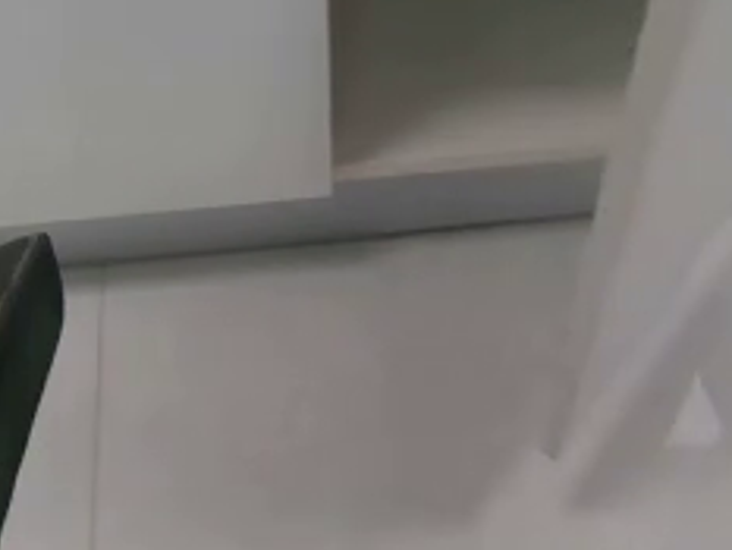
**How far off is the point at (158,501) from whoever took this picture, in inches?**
31.7 in

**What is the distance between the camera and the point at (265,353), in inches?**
35.4 in

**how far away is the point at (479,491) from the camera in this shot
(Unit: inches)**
32.2 in

